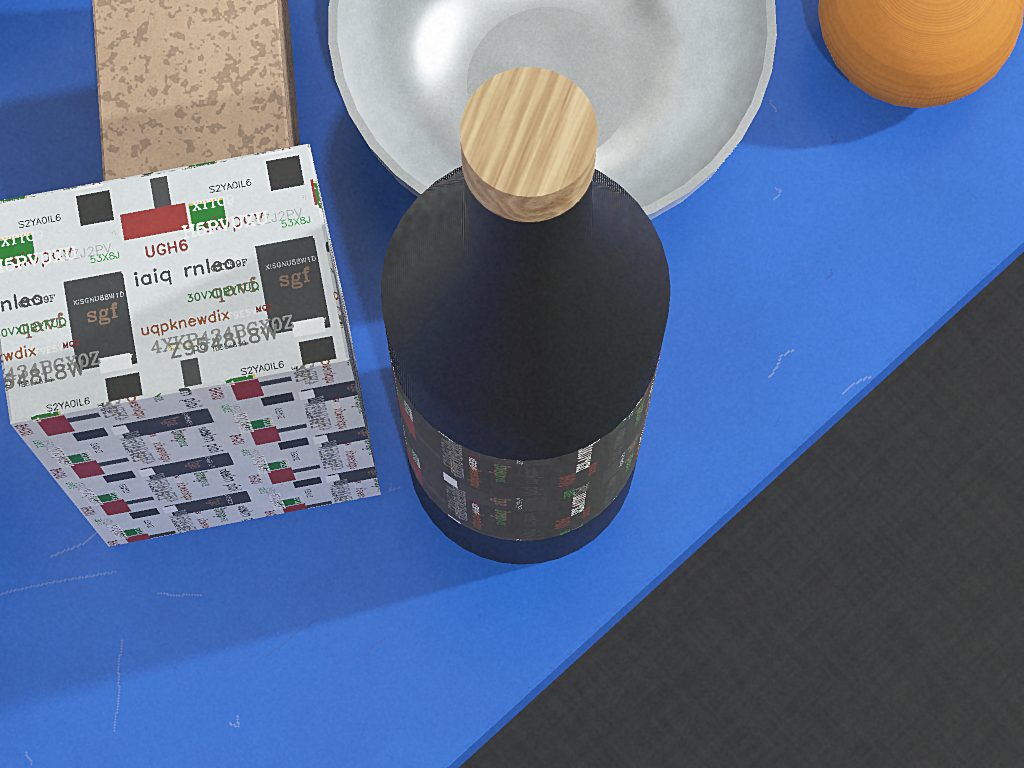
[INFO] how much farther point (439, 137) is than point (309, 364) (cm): 19
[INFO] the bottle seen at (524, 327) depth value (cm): 61
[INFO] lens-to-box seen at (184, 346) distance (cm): 66
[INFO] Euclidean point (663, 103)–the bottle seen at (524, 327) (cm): 27
